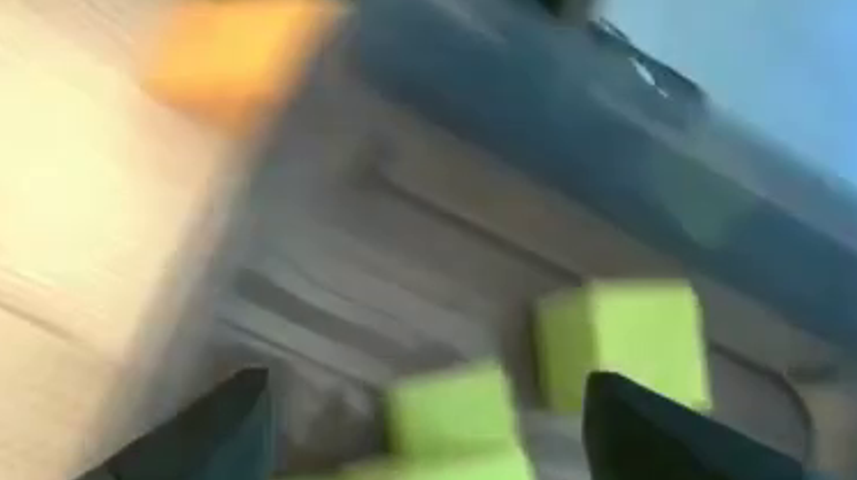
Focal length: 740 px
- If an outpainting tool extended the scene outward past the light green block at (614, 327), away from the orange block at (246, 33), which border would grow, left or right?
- right
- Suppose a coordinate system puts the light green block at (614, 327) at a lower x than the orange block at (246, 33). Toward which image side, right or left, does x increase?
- left
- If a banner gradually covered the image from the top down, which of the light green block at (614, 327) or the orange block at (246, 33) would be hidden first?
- the orange block
